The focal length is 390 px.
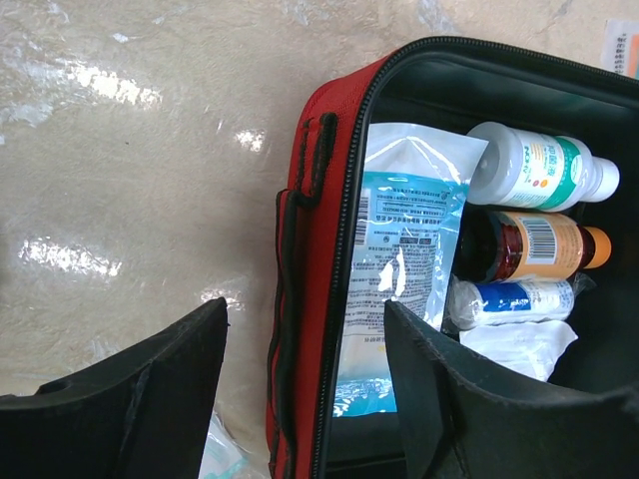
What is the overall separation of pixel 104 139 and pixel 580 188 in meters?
0.26

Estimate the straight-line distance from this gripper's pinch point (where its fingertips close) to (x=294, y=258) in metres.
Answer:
0.03

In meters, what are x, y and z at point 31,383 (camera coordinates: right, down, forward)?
(-0.149, 0.071, 0.194)

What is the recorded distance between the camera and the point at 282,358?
179 mm

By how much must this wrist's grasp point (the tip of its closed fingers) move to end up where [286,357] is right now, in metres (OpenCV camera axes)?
(-0.010, 0.028, 0.028)

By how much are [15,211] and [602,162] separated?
12.62 inches

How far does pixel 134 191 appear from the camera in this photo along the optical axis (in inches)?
7.60

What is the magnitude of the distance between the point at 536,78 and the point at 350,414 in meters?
0.20

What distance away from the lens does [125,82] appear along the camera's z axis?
0.18m

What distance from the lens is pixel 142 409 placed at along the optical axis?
0.256 feet

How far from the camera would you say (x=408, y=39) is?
8.81 inches

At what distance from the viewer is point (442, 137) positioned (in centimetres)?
20.9

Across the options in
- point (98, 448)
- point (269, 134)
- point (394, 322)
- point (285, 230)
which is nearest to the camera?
point (98, 448)

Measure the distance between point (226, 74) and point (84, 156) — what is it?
0.259 feet

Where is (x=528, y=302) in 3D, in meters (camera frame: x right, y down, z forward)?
(0.127, 0.038, 0.241)

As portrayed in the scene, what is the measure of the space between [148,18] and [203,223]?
10.0 cm

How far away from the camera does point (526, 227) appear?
8.64 inches

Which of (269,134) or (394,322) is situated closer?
(394,322)

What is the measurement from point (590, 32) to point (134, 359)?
33.5 centimetres

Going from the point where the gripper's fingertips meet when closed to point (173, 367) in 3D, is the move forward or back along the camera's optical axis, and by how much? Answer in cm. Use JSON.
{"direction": "back", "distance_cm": 5.4}

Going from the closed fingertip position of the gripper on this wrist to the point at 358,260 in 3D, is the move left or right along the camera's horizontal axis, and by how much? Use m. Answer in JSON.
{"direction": "right", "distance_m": 0.026}

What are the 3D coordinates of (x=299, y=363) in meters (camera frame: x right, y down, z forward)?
(-0.012, 0.053, 0.171)

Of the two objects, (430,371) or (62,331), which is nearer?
(430,371)

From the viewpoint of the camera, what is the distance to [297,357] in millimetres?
174

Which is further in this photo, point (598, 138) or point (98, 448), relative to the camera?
point (598, 138)

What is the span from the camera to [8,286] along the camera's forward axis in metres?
0.18

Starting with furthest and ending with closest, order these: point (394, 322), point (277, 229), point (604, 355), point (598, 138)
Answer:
point (604, 355) > point (598, 138) > point (277, 229) > point (394, 322)
